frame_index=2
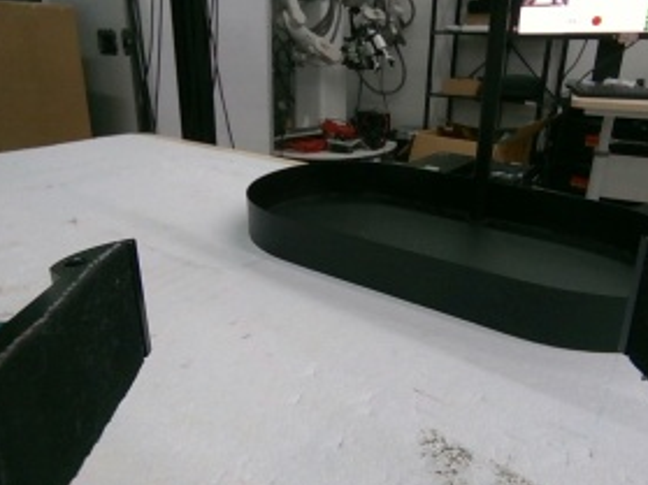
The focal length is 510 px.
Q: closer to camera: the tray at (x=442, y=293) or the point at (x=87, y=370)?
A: point at (x=87, y=370)
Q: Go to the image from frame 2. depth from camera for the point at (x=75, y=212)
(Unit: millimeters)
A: 410
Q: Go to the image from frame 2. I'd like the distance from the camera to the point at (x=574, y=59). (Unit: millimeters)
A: 2800
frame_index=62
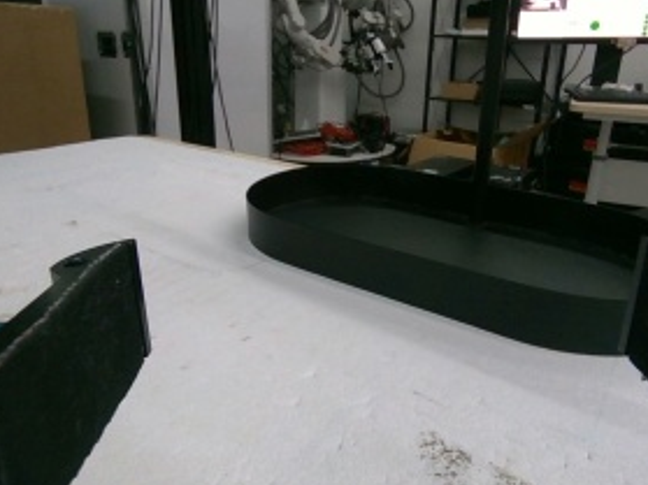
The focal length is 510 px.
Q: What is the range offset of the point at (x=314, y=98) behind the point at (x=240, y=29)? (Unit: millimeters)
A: 774
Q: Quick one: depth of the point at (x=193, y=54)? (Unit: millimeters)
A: 1446
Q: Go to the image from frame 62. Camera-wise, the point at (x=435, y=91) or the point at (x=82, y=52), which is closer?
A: point at (x=82, y=52)
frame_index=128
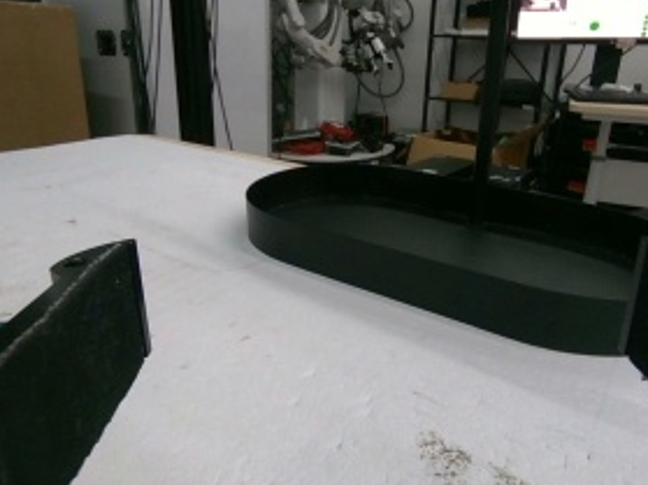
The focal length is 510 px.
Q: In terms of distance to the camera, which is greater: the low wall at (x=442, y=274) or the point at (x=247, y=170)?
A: point at (x=247, y=170)
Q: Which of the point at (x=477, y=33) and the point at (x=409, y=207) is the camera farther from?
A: point at (x=477, y=33)
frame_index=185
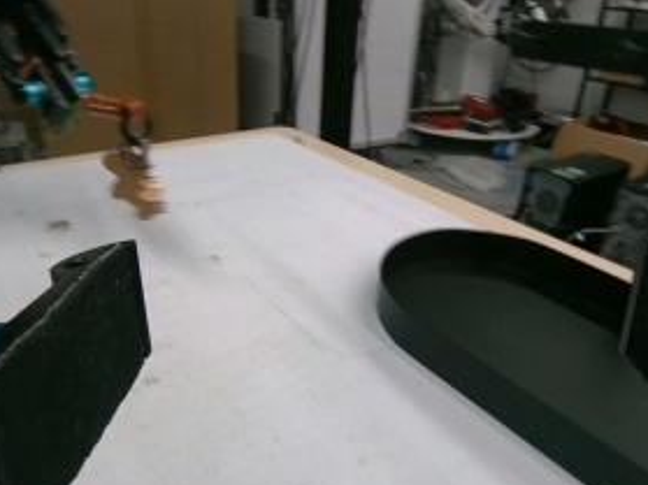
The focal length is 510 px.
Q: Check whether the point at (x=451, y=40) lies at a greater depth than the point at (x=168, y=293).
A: Yep
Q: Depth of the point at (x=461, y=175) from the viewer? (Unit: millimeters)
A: 2625
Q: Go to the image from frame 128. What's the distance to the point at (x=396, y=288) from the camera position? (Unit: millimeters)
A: 277
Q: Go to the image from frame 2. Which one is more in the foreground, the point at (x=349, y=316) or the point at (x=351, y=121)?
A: point at (x=349, y=316)
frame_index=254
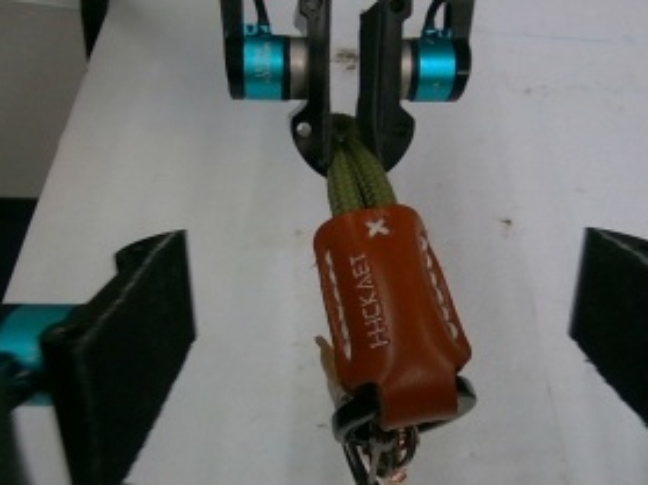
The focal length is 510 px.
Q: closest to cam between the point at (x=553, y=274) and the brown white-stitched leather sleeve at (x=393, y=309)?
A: brown white-stitched leather sleeve at (x=393, y=309)
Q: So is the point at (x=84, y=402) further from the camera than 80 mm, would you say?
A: Nope
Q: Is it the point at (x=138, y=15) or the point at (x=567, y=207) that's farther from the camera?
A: point at (x=138, y=15)
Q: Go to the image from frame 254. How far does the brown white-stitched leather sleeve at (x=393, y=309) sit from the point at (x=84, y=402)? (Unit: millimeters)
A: 48
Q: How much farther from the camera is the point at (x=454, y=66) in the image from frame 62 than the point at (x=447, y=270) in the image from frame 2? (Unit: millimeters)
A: 3024
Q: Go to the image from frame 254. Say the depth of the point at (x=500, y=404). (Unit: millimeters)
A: 234
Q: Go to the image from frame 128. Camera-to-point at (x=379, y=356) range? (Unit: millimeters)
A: 231
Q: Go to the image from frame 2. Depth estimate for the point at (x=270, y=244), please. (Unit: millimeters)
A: 329
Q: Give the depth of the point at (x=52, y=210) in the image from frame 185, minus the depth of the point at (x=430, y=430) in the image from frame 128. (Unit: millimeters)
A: 301
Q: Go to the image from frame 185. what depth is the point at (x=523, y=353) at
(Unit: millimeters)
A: 324
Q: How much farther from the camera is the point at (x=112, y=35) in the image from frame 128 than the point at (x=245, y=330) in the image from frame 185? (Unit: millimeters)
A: 1830
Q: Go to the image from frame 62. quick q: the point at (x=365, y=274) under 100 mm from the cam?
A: Nope
